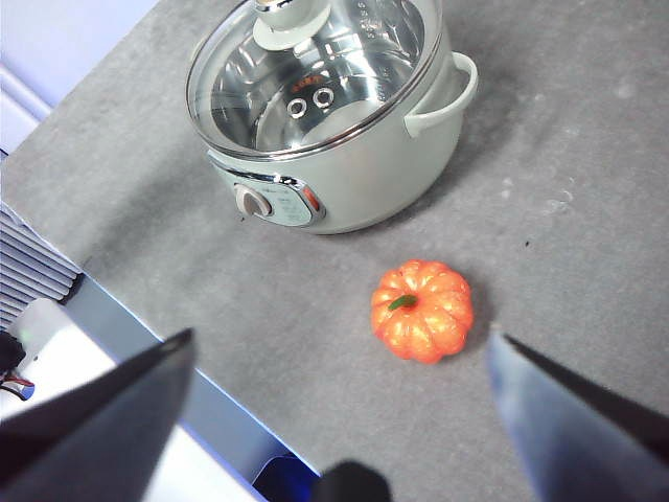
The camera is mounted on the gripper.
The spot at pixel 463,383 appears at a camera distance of 0.373m.
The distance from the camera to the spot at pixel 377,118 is 0.353m.
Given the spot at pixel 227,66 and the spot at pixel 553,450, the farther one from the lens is the spot at pixel 227,66.
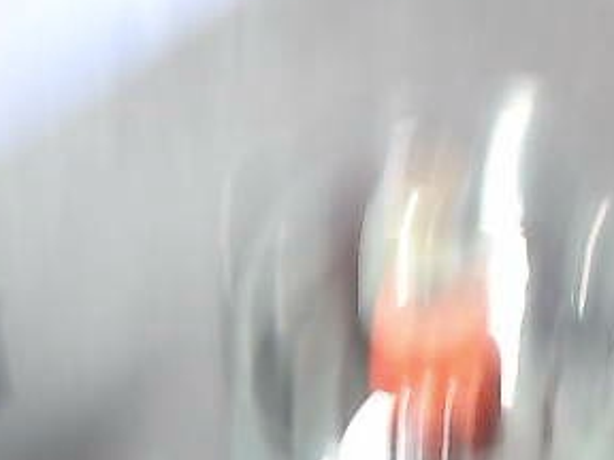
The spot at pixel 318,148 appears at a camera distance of 0.815m.
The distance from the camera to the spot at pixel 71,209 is 0.824m.
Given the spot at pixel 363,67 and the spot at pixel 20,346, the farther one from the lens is the spot at pixel 363,67.
